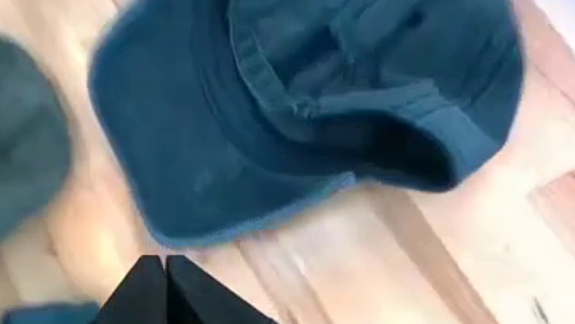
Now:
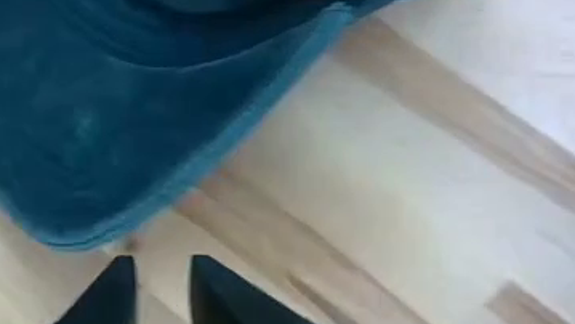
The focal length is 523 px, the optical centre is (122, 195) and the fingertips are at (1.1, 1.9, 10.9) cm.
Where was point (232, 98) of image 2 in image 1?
[284, 199]
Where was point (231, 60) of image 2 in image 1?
[294, 178]
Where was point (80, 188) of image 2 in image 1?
[185, 214]
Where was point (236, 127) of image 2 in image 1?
[278, 214]
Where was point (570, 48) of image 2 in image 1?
[509, 246]
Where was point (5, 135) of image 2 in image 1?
[155, 169]
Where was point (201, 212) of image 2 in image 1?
[250, 255]
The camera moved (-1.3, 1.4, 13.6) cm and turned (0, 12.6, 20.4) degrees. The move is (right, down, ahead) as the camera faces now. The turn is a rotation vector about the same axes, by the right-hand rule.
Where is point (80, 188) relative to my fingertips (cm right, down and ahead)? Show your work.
Match in image 1: (185, 214)
Lens distortion: small
With the camera's turn undone = (185, 214) rotated by (0, -12.6, -20.4) degrees = (75, 211)
Parallax in y = 211 - 188 = 23 px
Pixels from centre = 211 - 195 = 16 px
Depth = (focal length * move down - pixels from centre * move ahead) / parallax = (523 * 1.4 - 16 * 13.6) / 23 = (732.2 - 217.6) / 23 = 514.6 / 23 = 22.4 cm
Right of the camera = (x - centre x) * depth / focal length = (80 - 122) * 22.4 / 523 = -1.8 cm
Down from the camera = (y - centre y) * depth / focal length = (188 - 195) * 22.4 / 523 = -0.3 cm
From the fingertips = (right, down, depth) - fingertips = (-1.8, -0.3, 22.4) - (1.1, 1.9, 10.9) = (-2.9, -2.2, 11.5) cm
Between the fingers? no
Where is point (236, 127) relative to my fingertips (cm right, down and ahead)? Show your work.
Match in image 1: (278, 214)
Lens distortion: small
With the camera's turn undone = (278, 214) rotated by (0, -12.6, -20.4) degrees = (158, 180)
Parallax in x = 158 - 236 = -78 px
Pixels from centre = 158 - 122 = 36 px
Depth = (focal length * move right - pixels from centre * move ahead) / parallax = (523 * (-1.3) - 36 * 13.6) / (-78) = (-679.9 - 489.6) / (-78) = -1169.5 / (-78) = 15.0 cm
Right of the camera = (x - centre x) * depth / focal length = (236 - 122) * 15.0 / 523 = 3.3 cm
Down from the camera = (y - centre y) * depth / focal length = (127 - 195) * 15.0 / 523 = -2.0 cm
From the fingertips = (right, down, depth) - fingertips = (3.3, -2.0, 15.0) - (1.1, 1.9, 10.9) = (2.2, -3.9, 4.1) cm
Between the fingers? no
